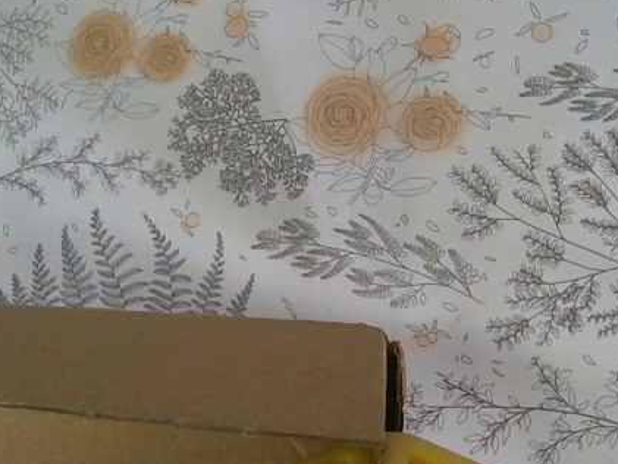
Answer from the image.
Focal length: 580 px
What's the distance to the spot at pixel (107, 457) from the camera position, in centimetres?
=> 10.0
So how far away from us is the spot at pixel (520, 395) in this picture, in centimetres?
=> 23.1
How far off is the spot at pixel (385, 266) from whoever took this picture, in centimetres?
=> 25.8
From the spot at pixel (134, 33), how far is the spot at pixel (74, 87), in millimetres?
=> 45
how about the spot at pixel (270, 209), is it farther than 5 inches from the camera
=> Yes
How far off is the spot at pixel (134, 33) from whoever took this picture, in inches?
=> 12.7
